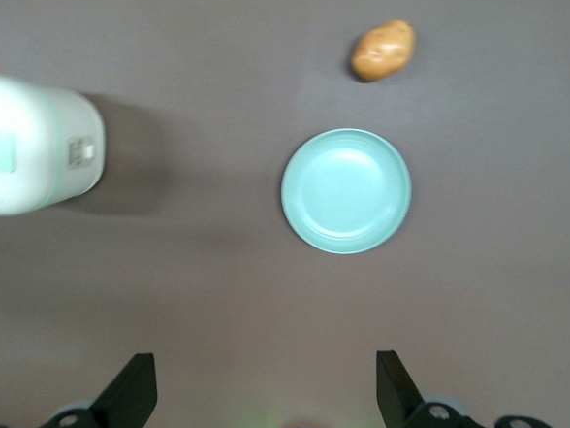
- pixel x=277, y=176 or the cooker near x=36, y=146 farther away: pixel x=277, y=176
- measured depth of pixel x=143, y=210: 622 millimetres
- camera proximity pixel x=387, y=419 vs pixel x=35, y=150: pixel x=387, y=419
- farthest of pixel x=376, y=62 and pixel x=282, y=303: pixel x=282, y=303
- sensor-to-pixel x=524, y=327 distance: 645 millimetres
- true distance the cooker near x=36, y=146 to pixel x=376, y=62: 440 millimetres
